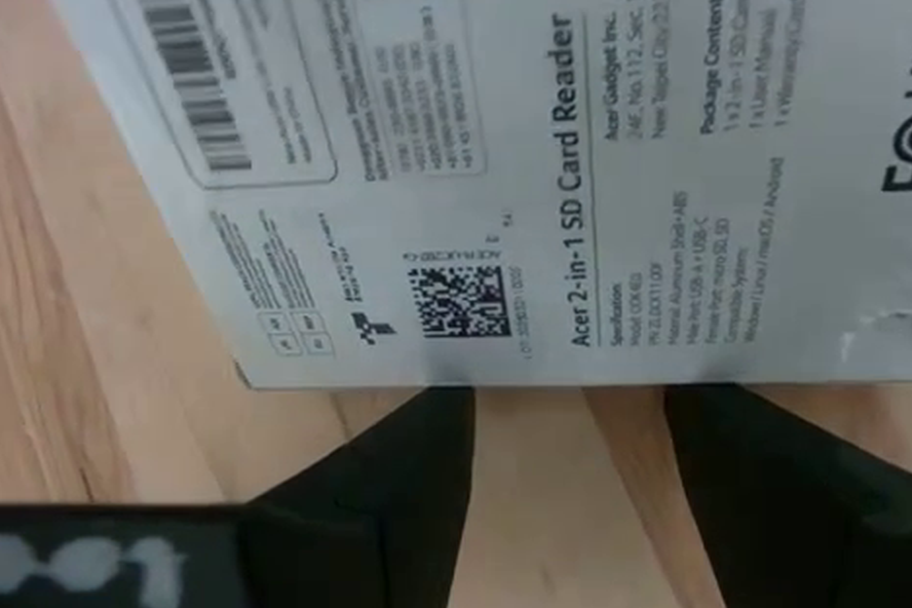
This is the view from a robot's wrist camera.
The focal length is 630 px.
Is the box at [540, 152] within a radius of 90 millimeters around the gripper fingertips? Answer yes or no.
yes
